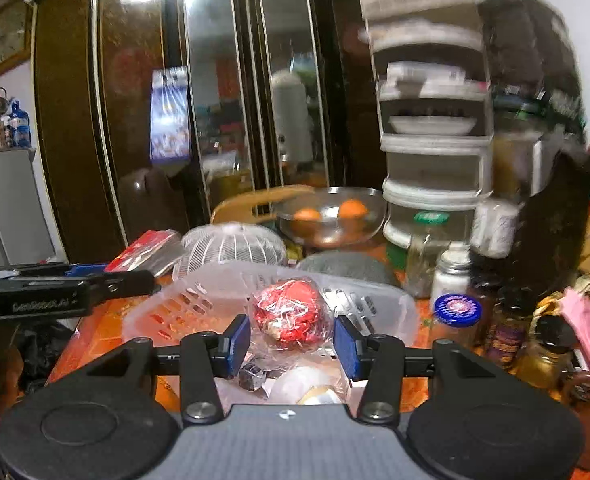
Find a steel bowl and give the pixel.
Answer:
(332, 219)

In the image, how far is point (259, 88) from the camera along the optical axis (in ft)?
3.657

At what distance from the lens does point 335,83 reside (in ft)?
3.789

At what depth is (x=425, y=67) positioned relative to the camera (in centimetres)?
41.1

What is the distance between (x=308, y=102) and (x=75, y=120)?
3.261 ft

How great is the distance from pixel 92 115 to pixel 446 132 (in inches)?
48.32

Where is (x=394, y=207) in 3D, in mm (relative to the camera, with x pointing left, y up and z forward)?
(-208, 69, 604)

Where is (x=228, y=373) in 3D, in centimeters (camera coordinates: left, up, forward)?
(2.3, -4.5, 9.4)

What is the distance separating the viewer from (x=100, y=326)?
1.684ft

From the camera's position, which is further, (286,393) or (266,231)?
(266,231)

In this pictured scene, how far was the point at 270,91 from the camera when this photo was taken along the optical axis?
1.129 meters

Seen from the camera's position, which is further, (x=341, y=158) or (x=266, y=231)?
(x=341, y=158)

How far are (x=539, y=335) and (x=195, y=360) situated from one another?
328 mm

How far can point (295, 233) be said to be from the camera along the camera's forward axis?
73.5 cm

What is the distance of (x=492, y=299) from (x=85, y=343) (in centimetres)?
68.9

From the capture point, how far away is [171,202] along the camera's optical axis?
72.5cm

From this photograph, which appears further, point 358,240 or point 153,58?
point 153,58

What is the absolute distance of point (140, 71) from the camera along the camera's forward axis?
0.940 meters
